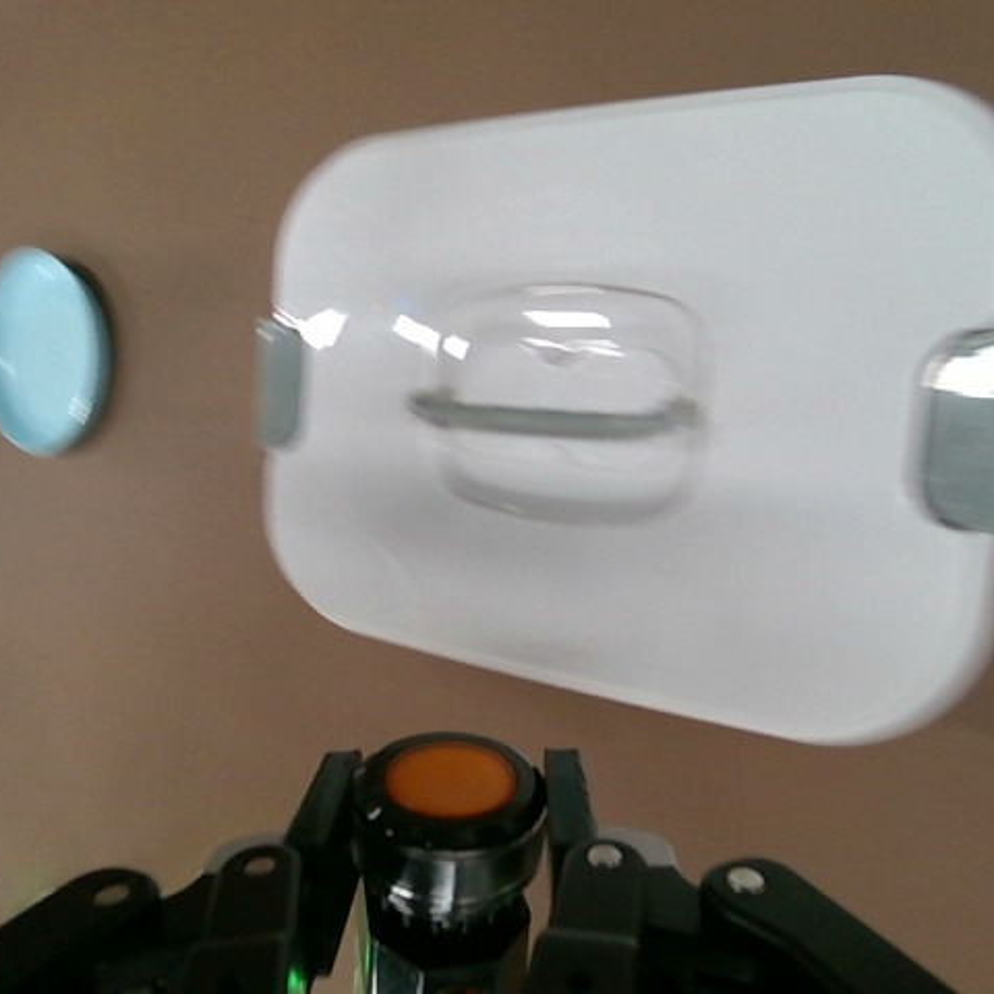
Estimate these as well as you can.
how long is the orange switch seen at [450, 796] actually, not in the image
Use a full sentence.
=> The longest measurement of the orange switch seen at [450, 796] is around 2.4cm.
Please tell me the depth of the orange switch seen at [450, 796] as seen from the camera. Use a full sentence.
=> In camera coordinates, the orange switch seen at [450, 796] has a depth of 14.3cm.
